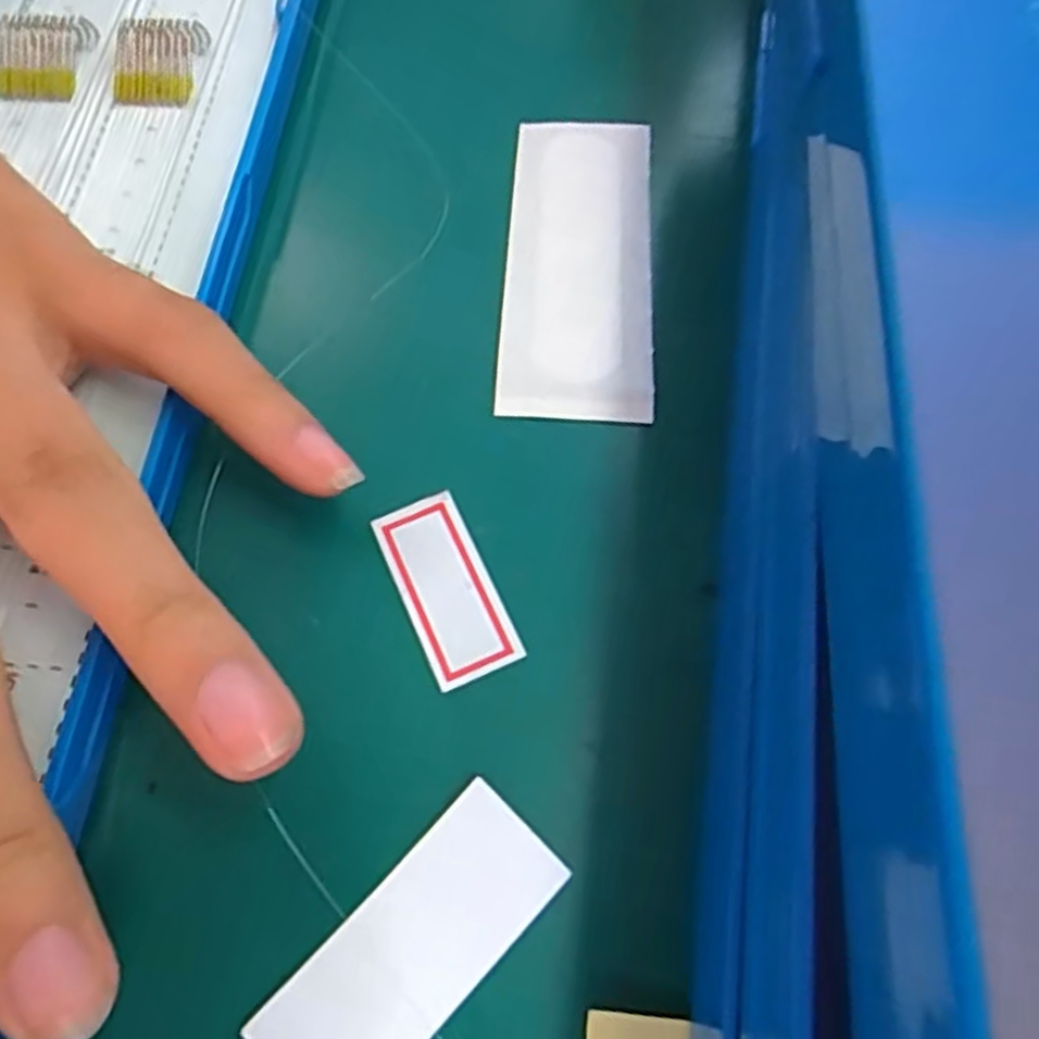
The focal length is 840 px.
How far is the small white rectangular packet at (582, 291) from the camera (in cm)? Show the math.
Edges: (584, 122), (573, 420)
True size ≈ 6.3 cm
Size in pixels = sqrt((584 - 573)^2 + (420 - 122)^2) = 298 px
Depth = focal length * true size / size in pixels = 840 * 6.3 / 298 = 17.8 cm
